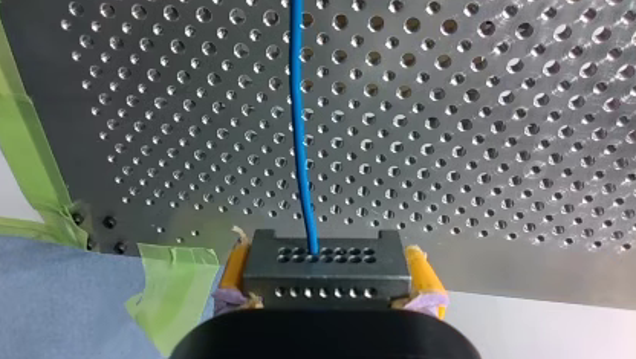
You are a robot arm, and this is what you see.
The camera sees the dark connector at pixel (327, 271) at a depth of 112 millimetres.
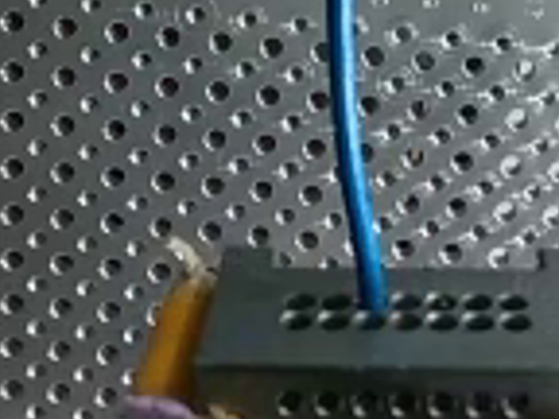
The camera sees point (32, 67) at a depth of 466 millimetres.
